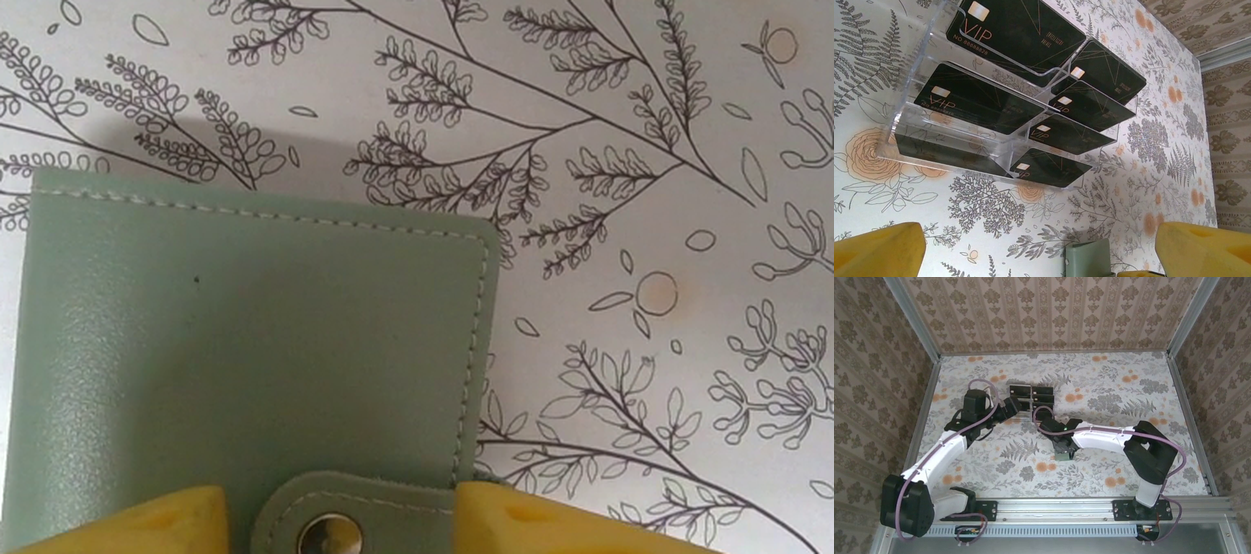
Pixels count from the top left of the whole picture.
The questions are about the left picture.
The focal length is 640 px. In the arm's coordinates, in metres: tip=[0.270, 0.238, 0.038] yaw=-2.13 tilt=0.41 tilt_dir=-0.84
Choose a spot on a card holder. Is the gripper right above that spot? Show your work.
Card holder: at (248, 354)
Going straight down, the gripper lands at: (341, 510)
Error right in the picture ≈ -0.013 m
Error up in the picture ≈ 0.023 m
Picture right, in the arm's axes = (cos(yaw), sin(yaw)) = (cos(-2.13), sin(-2.13)) = (-0.531, -0.848)
Picture up, in the arm's axes = (-sin(yaw), cos(yaw)) = (0.848, -0.531)
Move = error right × picture right + error up × picture up = -0.013 × (-0.531, -0.848) + 0.023 × (0.848, -0.531) = (0.026, -0.001) m
New position = tip + move = (0.270, 0.238) + (0.026, -0.001) = (0.296, 0.237) m
Length of the move = √(0.026² + (-0.001)²) = 0.026 m
Lined up (within 0.02 m)? 0.026 ≥ 0.02, so no
